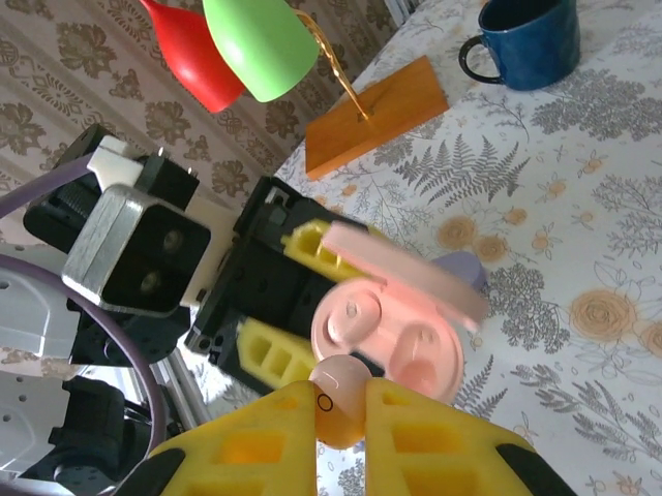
- For this photo, is the spot at pixel (43,309) or the spot at pixel (553,376) closer to the camera?
- The spot at pixel (43,309) is nearer the lens.
- how far the spot at pixel (24,333) from the spot at pixel (308,18)
- Looks like 438 mm.
- Measure the straight-line distance from the spot at pixel (43,309) to the spot at pixel (553,376).
- Looks like 344 mm.
- Compared with the spot at pixel (606,38), is the spot at pixel (24,333) farther from the camera?
- No.
- What's the range from the camera to the spot at pixel (609,140)?
- Maybe 365 mm.
- Please tell me the depth of the spot at pixel (55,38) as seen from the camera.
- 510 mm or so.
- I'd like the distance from the camera to the spot at pixel (308,18).
- Roughly 485 mm.
